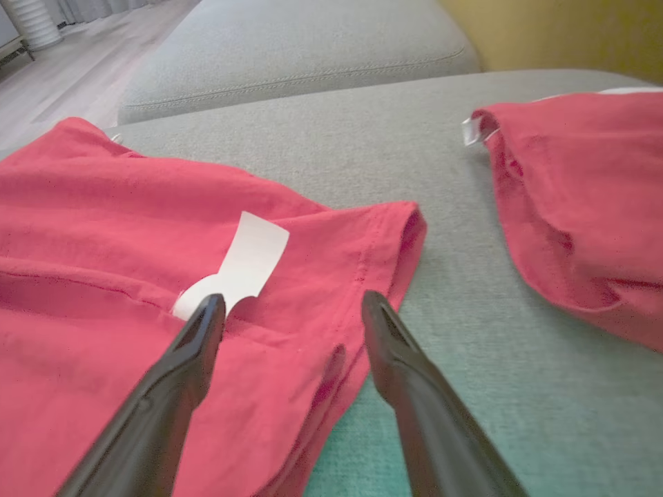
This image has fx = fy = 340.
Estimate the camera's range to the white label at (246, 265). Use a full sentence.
The distance from the camera to the white label at (246, 265) comes out to 6.2 in.
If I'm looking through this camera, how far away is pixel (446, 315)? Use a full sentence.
Pixel (446, 315) has a depth from the camera of 5.9 in.
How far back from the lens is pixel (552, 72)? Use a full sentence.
Along the camera's viewing axis, pixel (552, 72) is 13.5 in out.
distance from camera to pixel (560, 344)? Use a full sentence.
The distance from the camera to pixel (560, 344) comes out to 5.5 in.
